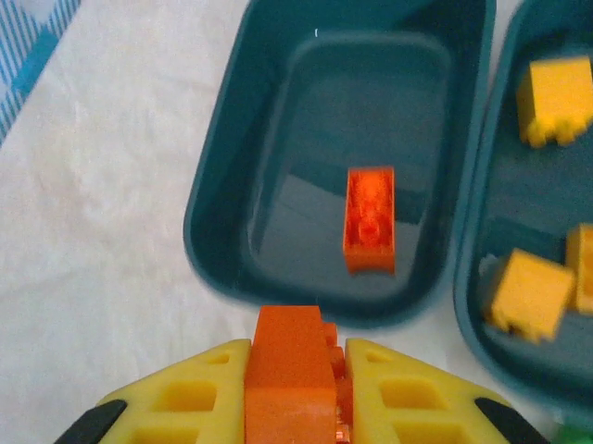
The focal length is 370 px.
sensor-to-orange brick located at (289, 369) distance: 7.3 cm
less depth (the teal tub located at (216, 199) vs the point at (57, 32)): the teal tub located at (216, 199)
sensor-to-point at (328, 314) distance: 21.4 cm
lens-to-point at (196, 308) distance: 29.1 cm
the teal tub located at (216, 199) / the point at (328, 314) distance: 11.0 cm
